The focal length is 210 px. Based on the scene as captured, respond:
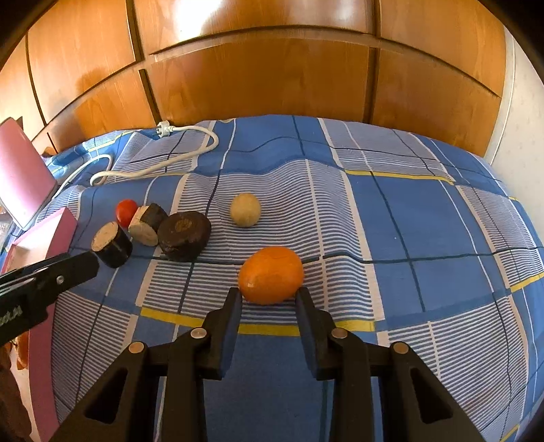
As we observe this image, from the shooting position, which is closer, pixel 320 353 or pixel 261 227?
pixel 320 353

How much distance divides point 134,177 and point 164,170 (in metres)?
0.04

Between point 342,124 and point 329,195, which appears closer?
point 329,195

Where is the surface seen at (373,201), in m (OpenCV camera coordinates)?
(0.093, -0.019, 0.177)

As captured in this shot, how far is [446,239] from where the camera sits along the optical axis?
0.14 meters

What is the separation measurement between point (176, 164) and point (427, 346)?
29.3 cm

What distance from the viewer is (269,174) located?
0.663 ft

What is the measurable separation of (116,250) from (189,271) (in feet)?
0.23

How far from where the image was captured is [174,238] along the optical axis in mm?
139

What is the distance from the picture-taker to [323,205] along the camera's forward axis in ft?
0.52

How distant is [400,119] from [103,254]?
0.47 m

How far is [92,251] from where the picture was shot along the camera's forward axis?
0.513 feet

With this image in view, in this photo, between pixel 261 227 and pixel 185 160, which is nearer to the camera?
pixel 261 227

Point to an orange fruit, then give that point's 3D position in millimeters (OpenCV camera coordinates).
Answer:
(271, 274), at (0, 28, 108)

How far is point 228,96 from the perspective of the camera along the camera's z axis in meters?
0.30

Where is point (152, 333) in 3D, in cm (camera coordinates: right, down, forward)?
(-7.9, 7.3, 10.7)

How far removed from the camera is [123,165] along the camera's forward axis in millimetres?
260

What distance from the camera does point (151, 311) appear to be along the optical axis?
118mm
